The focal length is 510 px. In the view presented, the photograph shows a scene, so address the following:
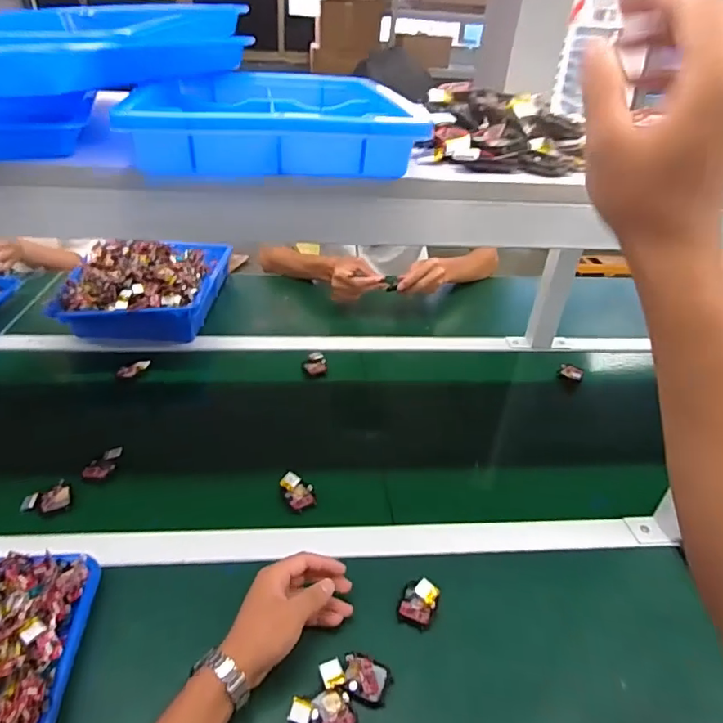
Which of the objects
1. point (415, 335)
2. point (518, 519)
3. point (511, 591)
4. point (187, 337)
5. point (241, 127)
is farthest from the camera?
point (415, 335)

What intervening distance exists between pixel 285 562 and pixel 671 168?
439mm

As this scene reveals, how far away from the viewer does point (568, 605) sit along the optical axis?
0.543 m

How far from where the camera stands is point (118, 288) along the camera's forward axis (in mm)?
824

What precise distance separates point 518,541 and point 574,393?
0.393 metres

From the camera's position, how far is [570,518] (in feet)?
1.945

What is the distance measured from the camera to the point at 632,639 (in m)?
0.515

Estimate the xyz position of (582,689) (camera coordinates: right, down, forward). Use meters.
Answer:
(0.204, 0.305, 0.489)

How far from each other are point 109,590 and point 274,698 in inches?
7.85

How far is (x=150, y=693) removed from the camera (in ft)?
1.541

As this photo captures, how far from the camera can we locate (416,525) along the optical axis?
24.58 inches

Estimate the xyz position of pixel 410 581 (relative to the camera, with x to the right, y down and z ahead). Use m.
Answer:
(0.052, 0.235, 0.555)

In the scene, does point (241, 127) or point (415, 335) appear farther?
point (415, 335)

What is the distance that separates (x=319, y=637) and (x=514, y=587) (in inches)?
8.36

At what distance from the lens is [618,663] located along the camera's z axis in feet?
1.657

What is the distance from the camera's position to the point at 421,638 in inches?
20.24

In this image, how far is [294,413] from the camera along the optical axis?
873mm

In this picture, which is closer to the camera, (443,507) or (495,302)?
(443,507)

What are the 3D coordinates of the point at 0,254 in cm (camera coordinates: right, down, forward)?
(-73.5, -21.7, 101.3)

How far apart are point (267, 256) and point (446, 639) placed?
863 millimetres

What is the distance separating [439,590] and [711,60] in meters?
0.494

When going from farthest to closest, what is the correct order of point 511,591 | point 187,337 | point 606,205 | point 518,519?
point 187,337 → point 518,519 → point 511,591 → point 606,205

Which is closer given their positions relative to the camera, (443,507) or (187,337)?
(443,507)
